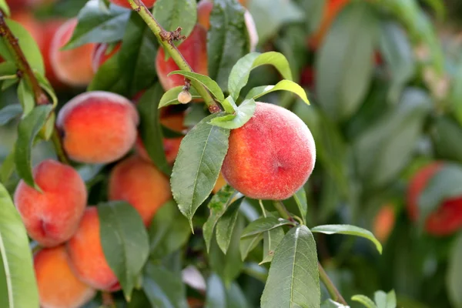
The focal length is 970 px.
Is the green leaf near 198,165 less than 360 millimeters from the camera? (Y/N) N
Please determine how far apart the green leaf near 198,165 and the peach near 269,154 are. 52 millimeters
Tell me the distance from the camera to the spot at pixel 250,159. 674 millimeters
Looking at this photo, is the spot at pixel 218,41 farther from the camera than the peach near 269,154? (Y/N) Y
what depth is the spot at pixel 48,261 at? 853 millimeters
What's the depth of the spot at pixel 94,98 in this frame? 843 millimeters
